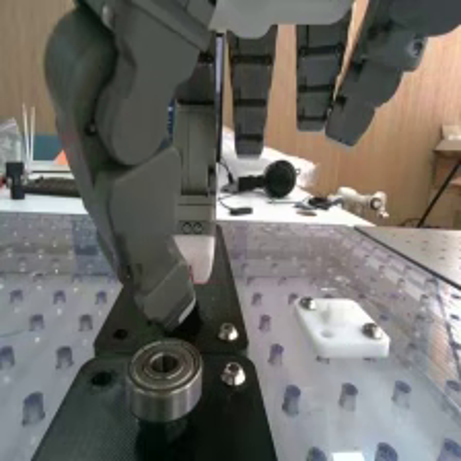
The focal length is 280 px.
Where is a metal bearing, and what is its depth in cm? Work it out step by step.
Position in the image: (165, 379)
Edge pixels: (126, 380), (200, 380)
Span in the image = 200 - 126 = 74 px
Physical span ~ 2.1 cm
Depth = focal length * physical span / span in the image = 280 * 2.1 / 74 = 7.9 cm
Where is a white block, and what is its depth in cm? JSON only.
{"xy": [342, 328], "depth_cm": 14.6}
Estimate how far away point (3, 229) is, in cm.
27.9
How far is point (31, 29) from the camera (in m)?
2.372
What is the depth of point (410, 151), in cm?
276.6
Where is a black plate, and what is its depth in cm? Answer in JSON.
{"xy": [245, 406], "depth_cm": 9.8}
